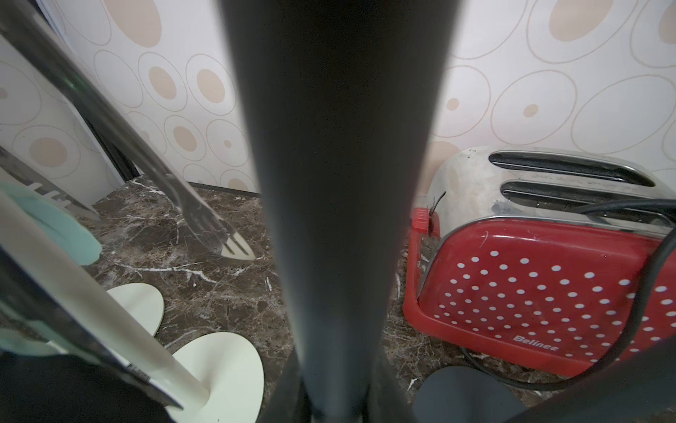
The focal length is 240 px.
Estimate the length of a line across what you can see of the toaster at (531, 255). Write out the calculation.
Actual size ~ 24.0 cm
Endpoints: (499, 357), (565, 151)
Size in pixels = sqrt((565 - 499)**2 + (357 - 151)**2) = 216 px
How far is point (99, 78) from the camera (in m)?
0.51
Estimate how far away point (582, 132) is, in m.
0.36
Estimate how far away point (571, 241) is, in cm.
19.2
